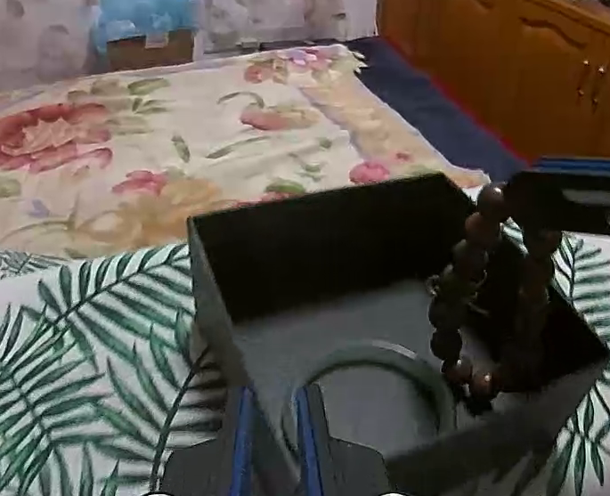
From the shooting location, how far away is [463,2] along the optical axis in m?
1.703

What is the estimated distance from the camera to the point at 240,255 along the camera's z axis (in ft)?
0.774

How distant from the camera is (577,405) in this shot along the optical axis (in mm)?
190

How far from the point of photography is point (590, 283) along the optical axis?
293mm

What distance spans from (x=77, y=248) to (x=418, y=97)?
2.720 ft

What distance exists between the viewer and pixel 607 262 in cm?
30.9

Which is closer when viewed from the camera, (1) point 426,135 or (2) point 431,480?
(2) point 431,480

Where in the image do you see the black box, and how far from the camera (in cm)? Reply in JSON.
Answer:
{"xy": [321, 231], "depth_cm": 24.8}

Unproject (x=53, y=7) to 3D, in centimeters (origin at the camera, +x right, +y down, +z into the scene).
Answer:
(-87.6, -86.3, 166.2)

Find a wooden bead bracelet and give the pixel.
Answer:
(491, 311)

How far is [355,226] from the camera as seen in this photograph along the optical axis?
254mm

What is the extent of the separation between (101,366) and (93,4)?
74.31 inches

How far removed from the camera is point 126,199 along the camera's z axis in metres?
0.819

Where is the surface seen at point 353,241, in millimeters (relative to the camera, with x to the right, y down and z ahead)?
(23, -3, 257)

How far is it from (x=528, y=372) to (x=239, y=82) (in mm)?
1129

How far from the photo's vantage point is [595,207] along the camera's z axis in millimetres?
132

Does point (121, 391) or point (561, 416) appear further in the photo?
point (121, 391)

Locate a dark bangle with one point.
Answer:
(366,356)

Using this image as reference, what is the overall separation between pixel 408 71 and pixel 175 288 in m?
1.177

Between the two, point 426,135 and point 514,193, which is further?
point 426,135
